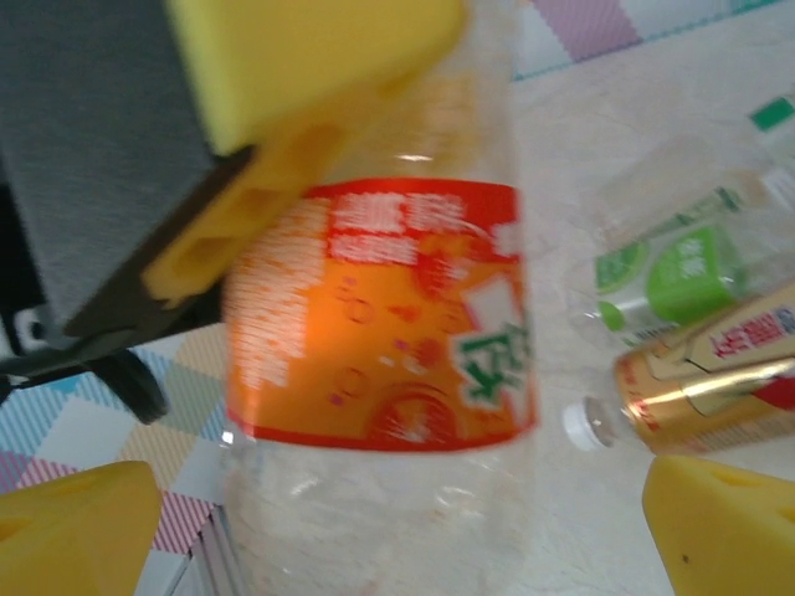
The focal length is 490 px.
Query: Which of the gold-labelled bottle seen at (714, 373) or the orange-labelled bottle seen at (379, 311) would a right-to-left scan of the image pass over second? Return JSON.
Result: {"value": "the orange-labelled bottle"}
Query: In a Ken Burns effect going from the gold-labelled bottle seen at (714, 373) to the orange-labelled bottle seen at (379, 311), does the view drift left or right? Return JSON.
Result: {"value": "left"}
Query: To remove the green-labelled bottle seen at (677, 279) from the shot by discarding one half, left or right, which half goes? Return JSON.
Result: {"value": "right"}
